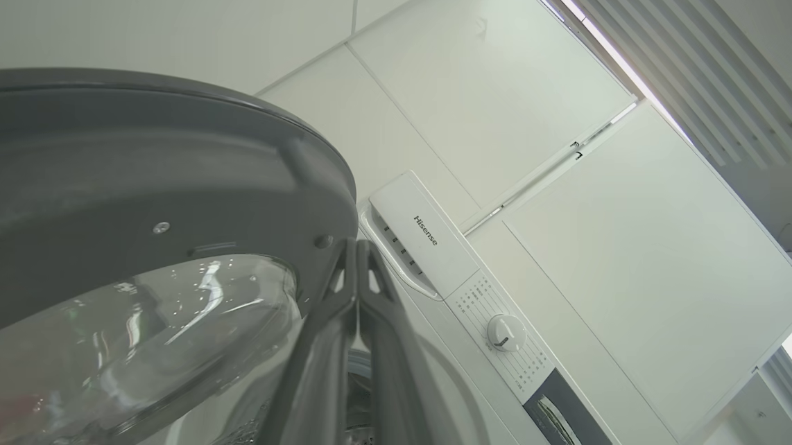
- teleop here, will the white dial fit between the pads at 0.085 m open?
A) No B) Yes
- B
